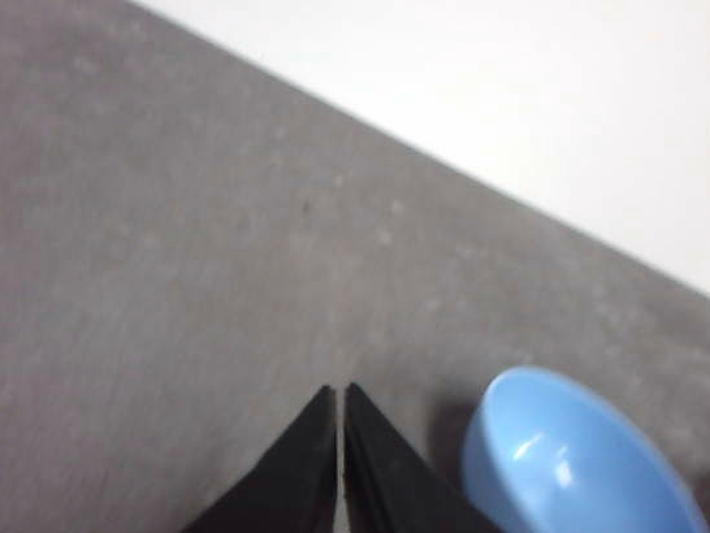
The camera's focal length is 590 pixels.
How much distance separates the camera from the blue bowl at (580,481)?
approx. 13.8 inches
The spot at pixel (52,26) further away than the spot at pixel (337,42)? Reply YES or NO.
NO
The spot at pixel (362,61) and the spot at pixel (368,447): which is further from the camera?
the spot at pixel (362,61)
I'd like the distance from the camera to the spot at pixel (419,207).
approx. 23.9 inches
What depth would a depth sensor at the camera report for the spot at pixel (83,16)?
approx. 22.1 inches
